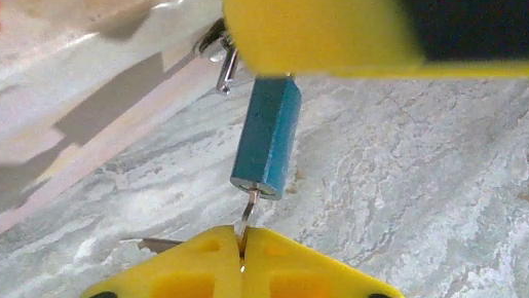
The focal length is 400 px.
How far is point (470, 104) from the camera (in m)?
0.222
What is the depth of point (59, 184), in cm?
12.5
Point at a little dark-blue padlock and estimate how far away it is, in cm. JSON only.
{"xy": [264, 137], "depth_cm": 8.7}
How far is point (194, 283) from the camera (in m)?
0.072
